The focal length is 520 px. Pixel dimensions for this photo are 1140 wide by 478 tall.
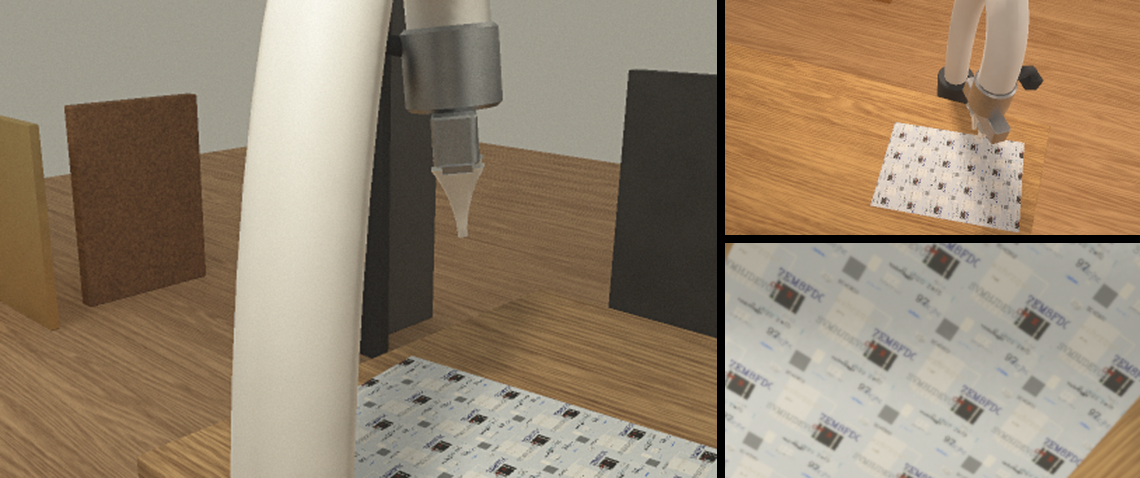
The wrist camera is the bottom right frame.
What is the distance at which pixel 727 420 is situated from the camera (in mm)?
270

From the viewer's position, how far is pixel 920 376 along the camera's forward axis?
10.60 inches

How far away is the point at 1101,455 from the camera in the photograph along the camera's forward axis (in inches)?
11.27

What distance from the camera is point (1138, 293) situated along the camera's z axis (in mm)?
264

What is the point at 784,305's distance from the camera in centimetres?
25.6

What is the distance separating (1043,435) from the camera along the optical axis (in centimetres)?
28.1
